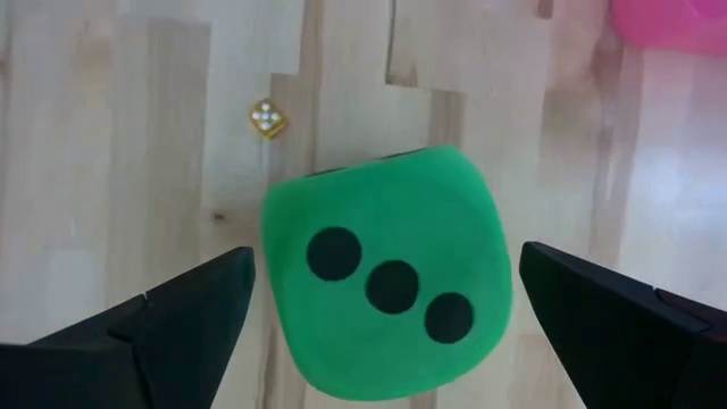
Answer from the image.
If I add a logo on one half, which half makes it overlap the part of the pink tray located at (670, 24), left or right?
Right.
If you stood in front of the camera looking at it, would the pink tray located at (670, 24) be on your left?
Yes.
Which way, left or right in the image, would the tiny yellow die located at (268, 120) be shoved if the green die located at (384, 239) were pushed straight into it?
Left.
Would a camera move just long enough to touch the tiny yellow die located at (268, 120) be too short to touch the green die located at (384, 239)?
No.
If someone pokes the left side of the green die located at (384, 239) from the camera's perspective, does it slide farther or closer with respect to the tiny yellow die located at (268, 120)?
Farther.
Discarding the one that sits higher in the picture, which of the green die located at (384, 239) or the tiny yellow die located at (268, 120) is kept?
The green die.
